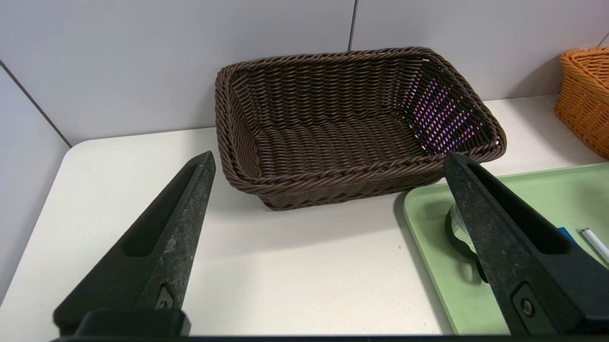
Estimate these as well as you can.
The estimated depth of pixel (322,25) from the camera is 37.3 centimeters.
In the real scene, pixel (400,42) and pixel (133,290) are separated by 43.0 centimeters, point to point.
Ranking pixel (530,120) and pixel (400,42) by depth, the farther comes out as pixel (530,120).
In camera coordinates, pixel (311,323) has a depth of 29.5 centimeters.
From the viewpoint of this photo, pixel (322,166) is 40.3 centimeters away.
